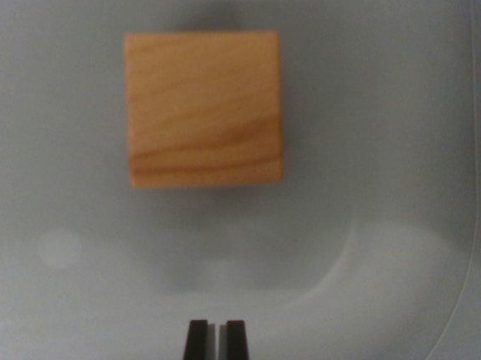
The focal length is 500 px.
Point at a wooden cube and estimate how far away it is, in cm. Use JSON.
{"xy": [205, 108], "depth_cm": 14.2}
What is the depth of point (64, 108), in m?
0.180
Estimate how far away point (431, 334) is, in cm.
20.1
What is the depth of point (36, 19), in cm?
17.8
